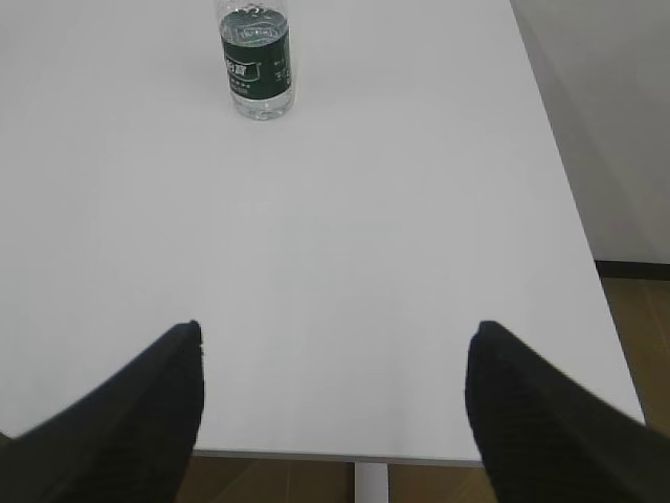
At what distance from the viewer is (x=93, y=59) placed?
1.735ft

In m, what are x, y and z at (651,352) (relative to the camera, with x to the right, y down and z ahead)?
(0.711, 0.271, 1.172)

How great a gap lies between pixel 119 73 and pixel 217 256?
0.818ft

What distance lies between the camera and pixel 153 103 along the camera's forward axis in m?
0.495

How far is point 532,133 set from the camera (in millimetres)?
489

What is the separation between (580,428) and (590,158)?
0.954 metres

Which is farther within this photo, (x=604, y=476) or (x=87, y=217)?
(x=87, y=217)

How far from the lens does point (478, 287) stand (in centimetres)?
38.5

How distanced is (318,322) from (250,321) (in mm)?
48

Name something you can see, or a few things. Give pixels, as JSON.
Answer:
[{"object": "white table leg", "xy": [372, 483]}]

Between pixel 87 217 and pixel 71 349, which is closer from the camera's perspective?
pixel 71 349

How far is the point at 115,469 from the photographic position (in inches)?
2.99

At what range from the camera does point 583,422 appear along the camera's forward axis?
77 millimetres

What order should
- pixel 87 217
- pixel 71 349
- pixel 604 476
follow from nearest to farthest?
pixel 604 476
pixel 71 349
pixel 87 217

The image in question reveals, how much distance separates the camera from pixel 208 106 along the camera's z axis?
496 millimetres

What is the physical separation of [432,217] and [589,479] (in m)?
0.364

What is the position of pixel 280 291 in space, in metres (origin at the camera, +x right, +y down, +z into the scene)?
(-0.042, 0.043, 0.378)

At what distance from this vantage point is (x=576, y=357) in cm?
35.4
